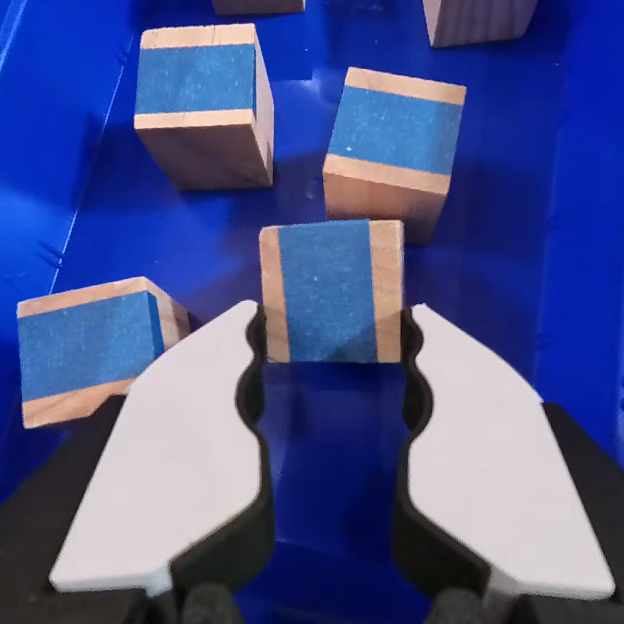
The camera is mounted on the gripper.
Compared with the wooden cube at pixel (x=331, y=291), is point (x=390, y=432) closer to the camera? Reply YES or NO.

NO.

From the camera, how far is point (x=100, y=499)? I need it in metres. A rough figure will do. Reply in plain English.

The range from the camera to point (x=100, y=499) is 0.07 m.

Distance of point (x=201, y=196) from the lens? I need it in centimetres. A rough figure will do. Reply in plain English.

The distance between the lens and point (x=201, y=196) is 20 cm.

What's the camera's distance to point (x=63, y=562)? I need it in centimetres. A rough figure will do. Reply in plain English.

Point (x=63, y=562) is at a depth of 6 cm.

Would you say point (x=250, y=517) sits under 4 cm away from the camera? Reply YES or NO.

NO.

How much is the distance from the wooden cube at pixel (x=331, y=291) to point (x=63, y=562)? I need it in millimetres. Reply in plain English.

The estimated distance from point (x=63, y=562) to the wooden cube at pixel (x=331, y=291) is 88 mm.

